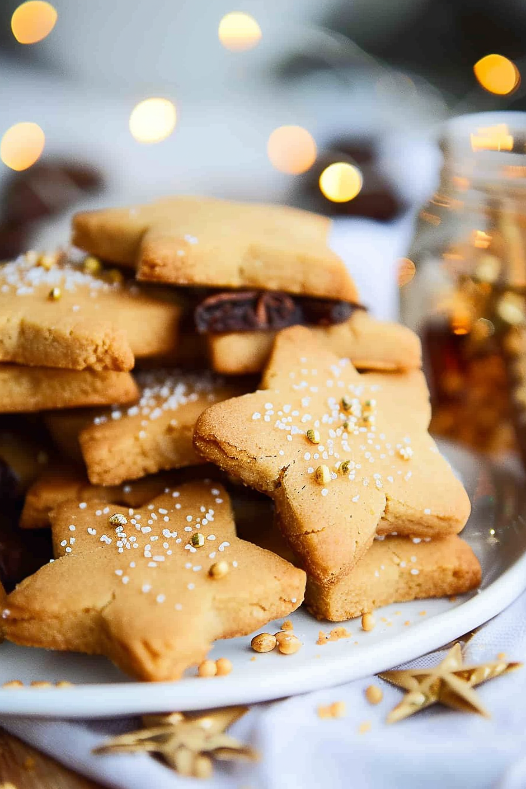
What's your best estimate of how long the shortbread cookie seen at (151, 584) is, in meters? Just the number.
0.067

Please tell me how long the gold foil star decoration seen at (185, 740) is. In meters, please. Just the number.
0.033

As seen in the photo, which lies farther from the camera: the shortbread cookie seen at (151, 584) or the dark spice piece seen at (266, 311)?
dark spice piece

What is the distance between the camera and the gold foil star decoration seen at (185, 740), in meters? Just the number.
0.231

